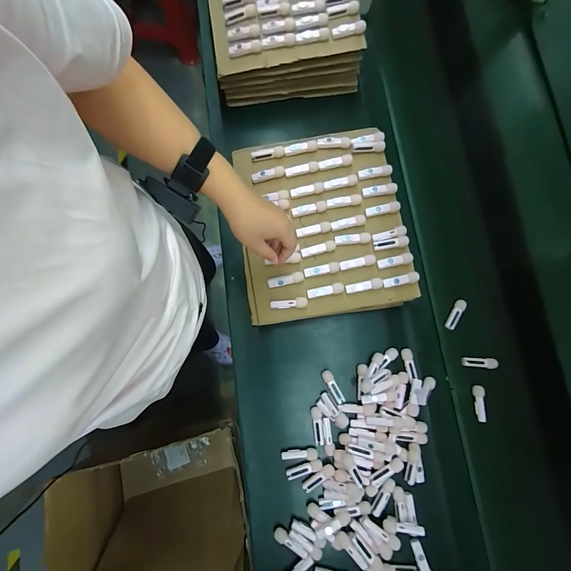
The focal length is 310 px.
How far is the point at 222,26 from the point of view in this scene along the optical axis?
62.6cm

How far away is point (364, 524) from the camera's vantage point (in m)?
0.52

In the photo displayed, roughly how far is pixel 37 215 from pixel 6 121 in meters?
0.04

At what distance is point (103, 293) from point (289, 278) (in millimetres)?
368

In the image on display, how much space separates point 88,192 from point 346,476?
571 millimetres

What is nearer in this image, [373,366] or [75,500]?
[373,366]

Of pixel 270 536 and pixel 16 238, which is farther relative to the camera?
pixel 270 536

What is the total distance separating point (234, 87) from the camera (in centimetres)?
65.3

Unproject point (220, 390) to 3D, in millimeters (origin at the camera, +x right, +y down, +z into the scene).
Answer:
(-253, 409, 1202)

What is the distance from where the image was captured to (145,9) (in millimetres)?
1353

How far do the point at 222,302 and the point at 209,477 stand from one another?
24.87 inches

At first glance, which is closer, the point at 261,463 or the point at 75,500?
the point at 261,463

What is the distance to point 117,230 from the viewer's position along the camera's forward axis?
0.21 meters

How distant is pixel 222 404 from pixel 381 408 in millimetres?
767

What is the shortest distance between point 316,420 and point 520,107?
0.97 m

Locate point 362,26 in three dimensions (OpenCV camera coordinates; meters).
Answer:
(0.149, -0.500, 0.595)

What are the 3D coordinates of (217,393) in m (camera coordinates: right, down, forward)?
(-0.263, 0.420, 1.192)

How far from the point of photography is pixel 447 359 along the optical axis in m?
0.60

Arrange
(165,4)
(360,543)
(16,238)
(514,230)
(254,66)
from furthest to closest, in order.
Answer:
(165,4) → (514,230) → (254,66) → (360,543) → (16,238)

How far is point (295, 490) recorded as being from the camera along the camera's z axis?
22.05 inches

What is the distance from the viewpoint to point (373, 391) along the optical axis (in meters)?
0.56

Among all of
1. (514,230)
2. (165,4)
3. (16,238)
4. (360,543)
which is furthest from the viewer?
(165,4)

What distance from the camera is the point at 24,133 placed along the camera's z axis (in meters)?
0.16
